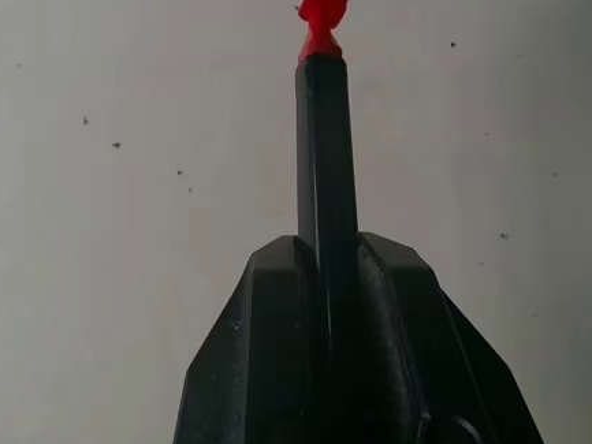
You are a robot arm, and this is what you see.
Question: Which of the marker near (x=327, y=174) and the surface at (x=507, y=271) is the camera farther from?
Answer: The surface at (x=507, y=271).

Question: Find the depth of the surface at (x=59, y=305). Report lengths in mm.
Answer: 155 mm.

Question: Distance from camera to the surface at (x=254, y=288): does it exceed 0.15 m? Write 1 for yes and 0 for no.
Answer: 0

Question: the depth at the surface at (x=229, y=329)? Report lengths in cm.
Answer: 6.9 cm.

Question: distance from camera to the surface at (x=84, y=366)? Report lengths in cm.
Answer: 14.4 cm.

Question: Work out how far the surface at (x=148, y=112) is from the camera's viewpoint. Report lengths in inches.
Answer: 7.6 in.

